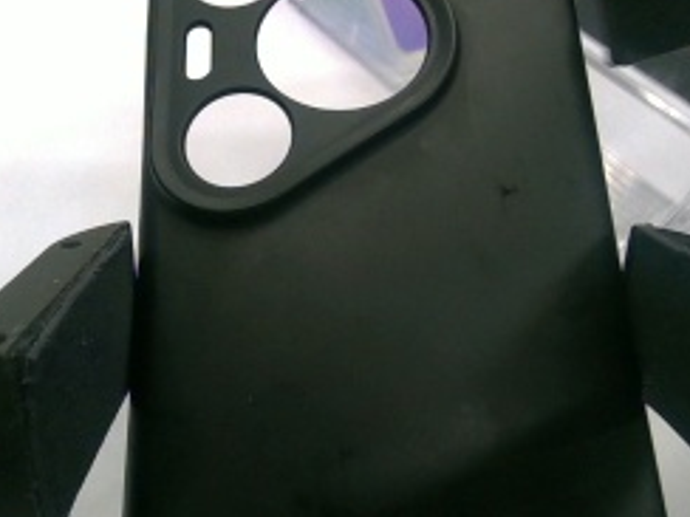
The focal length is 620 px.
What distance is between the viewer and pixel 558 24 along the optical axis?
0.099 meters

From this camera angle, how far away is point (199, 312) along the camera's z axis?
8.3 centimetres

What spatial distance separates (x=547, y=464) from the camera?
0.080 meters

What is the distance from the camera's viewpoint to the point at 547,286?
0.085m

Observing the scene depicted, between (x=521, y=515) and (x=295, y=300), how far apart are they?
4.0 cm

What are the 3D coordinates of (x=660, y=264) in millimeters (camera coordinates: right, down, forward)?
(41, 1, 81)

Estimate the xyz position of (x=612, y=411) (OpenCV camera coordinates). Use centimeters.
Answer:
(3.5, 2.0, 8.2)

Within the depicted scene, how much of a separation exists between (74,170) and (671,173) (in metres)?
0.257

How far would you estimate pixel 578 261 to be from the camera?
3.39 inches

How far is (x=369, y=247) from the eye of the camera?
8.5 cm

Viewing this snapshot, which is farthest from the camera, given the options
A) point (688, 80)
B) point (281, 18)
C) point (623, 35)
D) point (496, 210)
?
point (281, 18)

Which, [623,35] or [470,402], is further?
[623,35]

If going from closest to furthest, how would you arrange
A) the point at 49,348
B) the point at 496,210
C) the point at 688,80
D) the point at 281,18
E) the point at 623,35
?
the point at 49,348 < the point at 496,210 < the point at 623,35 < the point at 688,80 < the point at 281,18

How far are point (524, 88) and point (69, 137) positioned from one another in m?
0.197

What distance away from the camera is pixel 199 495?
0.256 feet

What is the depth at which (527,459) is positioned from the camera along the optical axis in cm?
8.0

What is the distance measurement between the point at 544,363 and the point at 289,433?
35 millimetres

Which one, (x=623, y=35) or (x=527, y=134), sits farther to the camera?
(x=623, y=35)

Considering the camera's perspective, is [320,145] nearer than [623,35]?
Yes

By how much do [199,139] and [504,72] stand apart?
0.608ft

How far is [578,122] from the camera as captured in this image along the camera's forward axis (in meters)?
0.093

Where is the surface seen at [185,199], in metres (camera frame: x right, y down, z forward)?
(-0.022, -0.008, 0.085)

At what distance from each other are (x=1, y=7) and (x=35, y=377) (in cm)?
29.0
